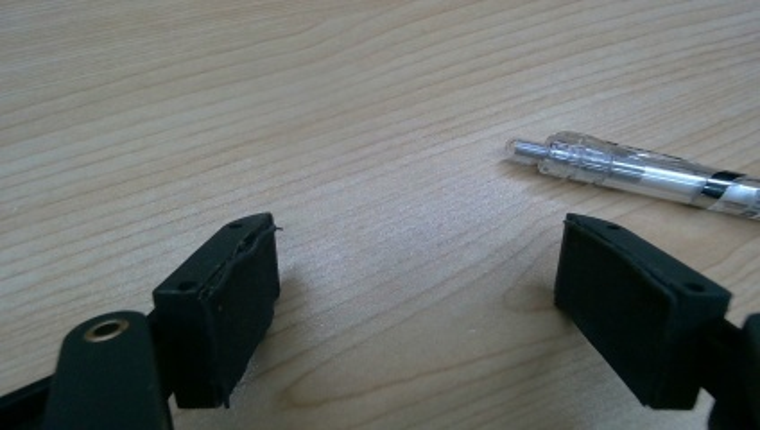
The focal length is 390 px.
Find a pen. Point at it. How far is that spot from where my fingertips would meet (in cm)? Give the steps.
Where the fingertips would meet: at (413, 241), depth: about 11.4 cm
Pen: at (647, 174), depth: about 11.4 cm
Forward = object depth - fingertip depth = 11.4 - 11.4 = 0.0 cm
Right of the fingertips: about 6.9 cm
Down from the fingertips: about -1.9 cm
Distance = sqrt(forward^2 + right^2 + down^2) = sqrt(0.0^2 + 6.9^2 + (-1.9)^2) = 7.2 cm
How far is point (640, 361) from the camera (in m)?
0.067
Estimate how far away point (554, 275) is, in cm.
10.7
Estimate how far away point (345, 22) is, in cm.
16.0
